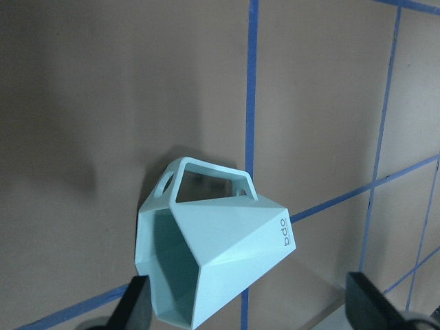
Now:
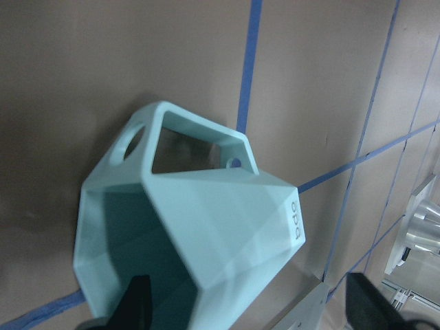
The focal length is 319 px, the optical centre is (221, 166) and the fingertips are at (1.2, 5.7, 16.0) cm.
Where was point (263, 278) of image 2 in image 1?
[255, 270]
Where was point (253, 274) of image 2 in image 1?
[243, 264]
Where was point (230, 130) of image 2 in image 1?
[235, 170]
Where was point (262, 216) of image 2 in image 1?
[251, 228]
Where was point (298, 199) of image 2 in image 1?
[287, 217]
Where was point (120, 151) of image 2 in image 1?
[160, 188]
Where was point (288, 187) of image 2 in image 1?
[279, 208]
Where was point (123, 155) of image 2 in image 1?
[162, 190]
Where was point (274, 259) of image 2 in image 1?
[263, 257]
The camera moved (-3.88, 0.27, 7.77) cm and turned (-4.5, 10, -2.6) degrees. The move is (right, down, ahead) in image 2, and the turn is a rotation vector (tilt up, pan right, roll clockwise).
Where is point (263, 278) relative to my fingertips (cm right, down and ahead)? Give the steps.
In image 1: (255, 270)
Lens distortion: small
With the camera's turn undone = (255, 270) rotated by (4.5, -10, 2.6) degrees = (195, 243)
Parallax in x = 195 - 263 = -68 px
Pixels from centre = 195 - 221 = -26 px
Depth = (focal length * move right - pixels from centre * move ahead) / parallax = (319 * (-3.88) - (-26) * 7.77) / (-68) = (-1237.72 - (-202.02)) / (-68) = -1035.7 / (-68) = 15.2 cm
Right of the camera = (x - centre x) * depth / focal length = (263 - 221) * 15.2 / 319 = 2.0 cm
Down from the camera = (y - centre y) * depth / focal length = (278 - 166) * 15.2 / 319 = 5.3 cm
Offset = (right, down, depth) - fingertips = (2.0, 5.3, 15.2) - (1.2, 5.7, 16.0) = (0.8, -0.4, -0.8) cm
Would the fingertips close on that exact spot? yes
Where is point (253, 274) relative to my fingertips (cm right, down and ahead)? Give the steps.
In image 1: (243, 264)
Lens distortion: small
With the camera's turn undone = (243, 264) rotated by (4.5, -10, 2.6) degrees = (183, 237)
Parallax in x = 183 - 253 = -70 px
Pixels from centre = 183 - 221 = -38 px
Depth = (focal length * move right - pixels from centre * move ahead) / parallax = (319 * (-3.88) - (-38) * 7.77) / (-70) = (-1237.72 - (-295.26)) / (-70) = -942.46 / (-70) = 13.5 cm
Right of the camera = (x - centre x) * depth / focal length = (253 - 221) * 13.5 / 319 = 1.4 cm
Down from the camera = (y - centre y) * depth / focal length = (274 - 166) * 13.5 / 319 = 4.6 cm
Offset = (right, down, depth) - fingertips = (1.4, 4.6, 13.5) - (1.2, 5.7, 16.0) = (0.2, -1.1, -2.5) cm
Would the fingertips close on that exact spot? maybe
